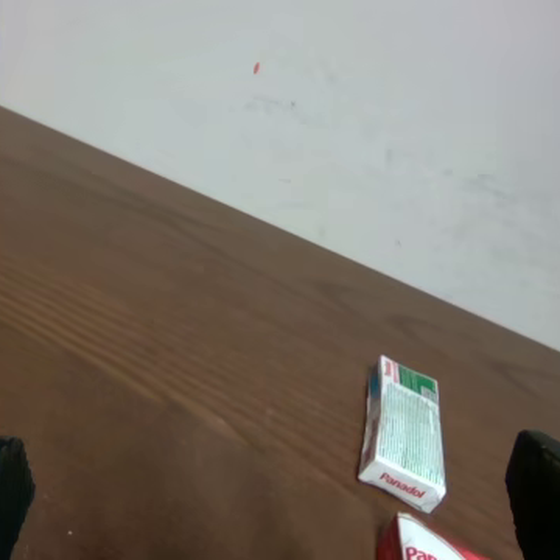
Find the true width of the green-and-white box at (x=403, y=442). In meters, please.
About 0.052 m.

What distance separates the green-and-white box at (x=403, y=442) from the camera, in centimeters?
About 33.0 cm.

